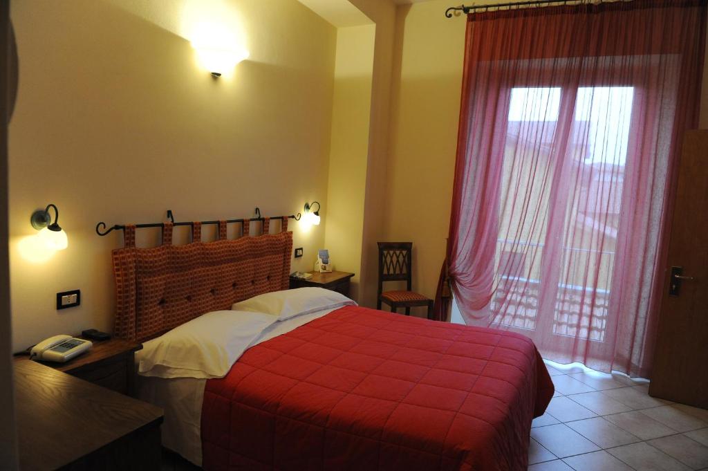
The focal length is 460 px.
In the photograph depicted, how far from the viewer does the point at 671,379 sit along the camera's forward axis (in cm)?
345

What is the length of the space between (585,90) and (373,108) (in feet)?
5.97

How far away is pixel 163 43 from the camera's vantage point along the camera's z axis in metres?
2.55

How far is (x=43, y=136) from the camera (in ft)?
6.57

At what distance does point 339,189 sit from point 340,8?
157cm

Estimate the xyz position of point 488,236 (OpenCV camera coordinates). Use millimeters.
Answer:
(1238, 13, 4215)

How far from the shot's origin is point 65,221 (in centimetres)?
214

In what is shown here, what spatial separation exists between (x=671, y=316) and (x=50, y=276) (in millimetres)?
3990

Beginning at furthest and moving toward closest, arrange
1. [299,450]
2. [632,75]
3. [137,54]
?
[632,75]
[137,54]
[299,450]

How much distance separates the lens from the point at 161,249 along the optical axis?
2.56 meters

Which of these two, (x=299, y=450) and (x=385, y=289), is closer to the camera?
(x=299, y=450)

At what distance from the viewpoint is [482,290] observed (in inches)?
169

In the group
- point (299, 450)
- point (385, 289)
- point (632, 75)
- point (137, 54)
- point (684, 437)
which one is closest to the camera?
point (299, 450)

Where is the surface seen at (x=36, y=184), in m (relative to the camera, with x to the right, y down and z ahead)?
(-1.38, -0.22, 1.99)

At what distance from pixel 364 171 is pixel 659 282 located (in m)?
2.63

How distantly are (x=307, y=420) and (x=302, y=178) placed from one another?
2.51 metres

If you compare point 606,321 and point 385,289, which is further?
point 385,289

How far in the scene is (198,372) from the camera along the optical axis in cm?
220

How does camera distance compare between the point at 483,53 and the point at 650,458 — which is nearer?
the point at 650,458

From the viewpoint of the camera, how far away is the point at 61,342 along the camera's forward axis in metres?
1.99

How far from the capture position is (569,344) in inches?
158

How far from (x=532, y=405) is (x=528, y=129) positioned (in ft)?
8.04

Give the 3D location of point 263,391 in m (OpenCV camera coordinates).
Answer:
(-0.40, 0.70, 2.05)
